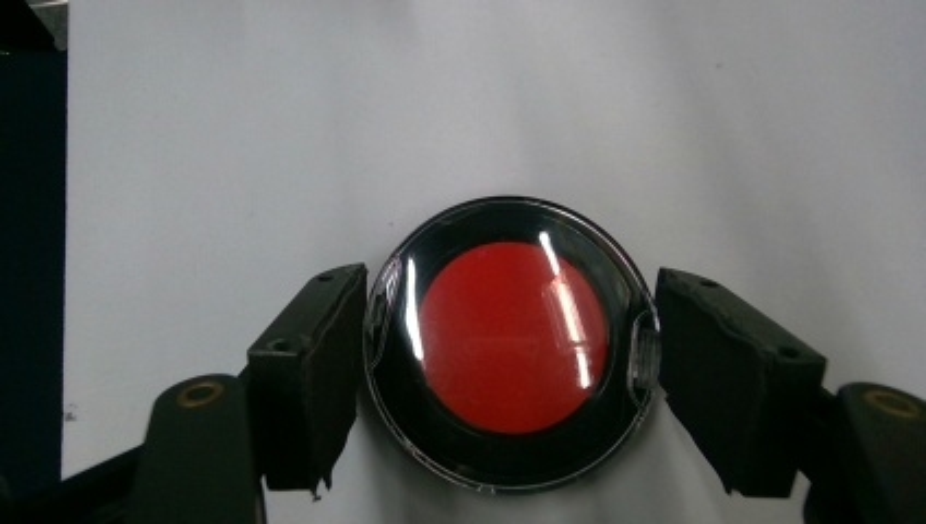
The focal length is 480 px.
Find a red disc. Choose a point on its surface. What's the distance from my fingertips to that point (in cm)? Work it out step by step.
Where the fingertips would meet: pixel (499, 298), depth ~ 11.2 cm
Red disc: pixel (512, 326), depth ~ 8.6 cm
Forward = object depth - fingertip depth = 8.6 - 11.2 = -2.6 cm
Right of the fingertips ~ 0.0 cm
Down from the fingertips ~ 0.3 cm
Distance = sqrt(forward**2 + right**2 + down**2) = sqrt((-2.6)**2 + 0.0**2 + 0.3**2) = 2.6 cm
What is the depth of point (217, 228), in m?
0.11
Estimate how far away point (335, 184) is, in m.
0.12
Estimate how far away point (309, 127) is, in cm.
12.1
